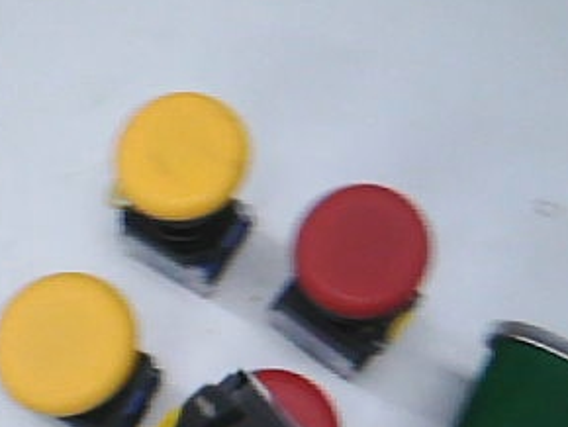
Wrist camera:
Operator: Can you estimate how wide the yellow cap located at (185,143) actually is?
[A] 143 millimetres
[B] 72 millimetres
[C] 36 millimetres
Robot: [C] 36 millimetres
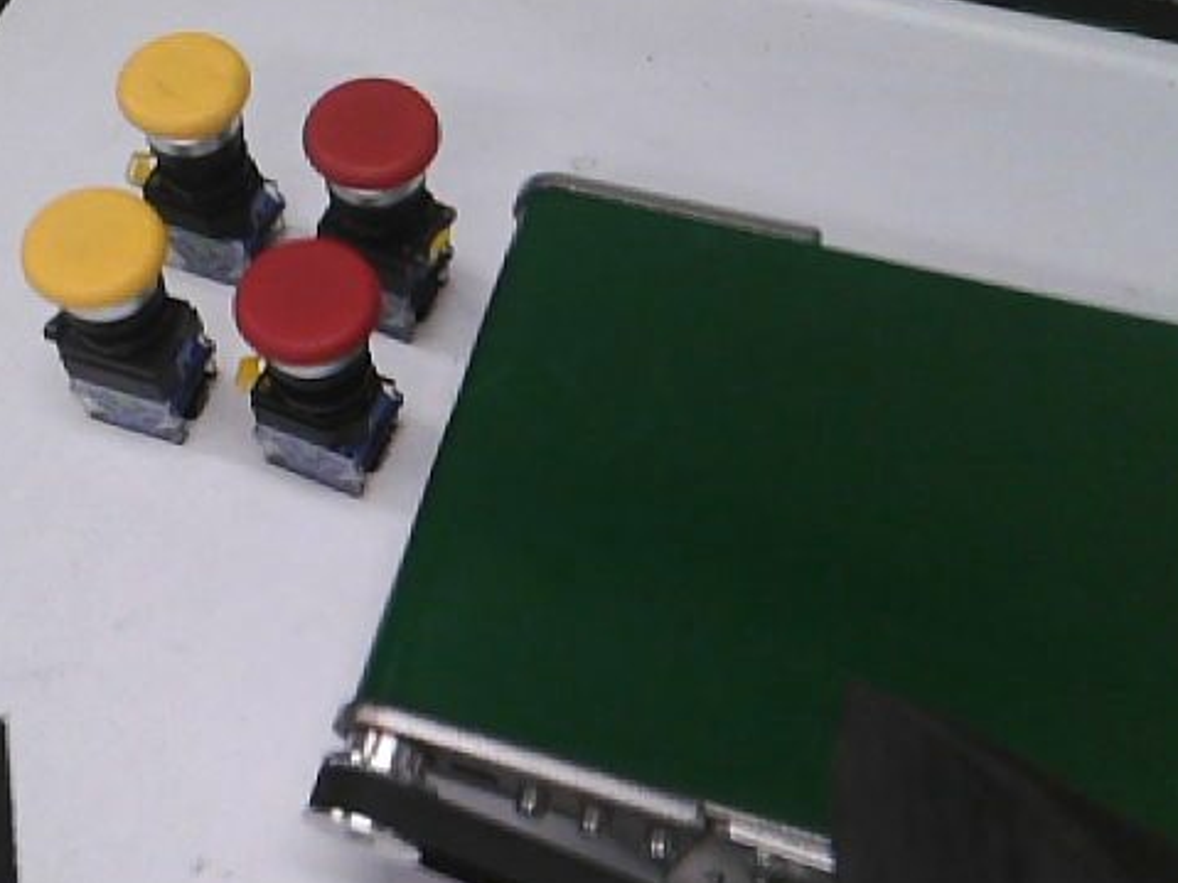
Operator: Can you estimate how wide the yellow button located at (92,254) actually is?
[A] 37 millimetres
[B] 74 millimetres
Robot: [A] 37 millimetres
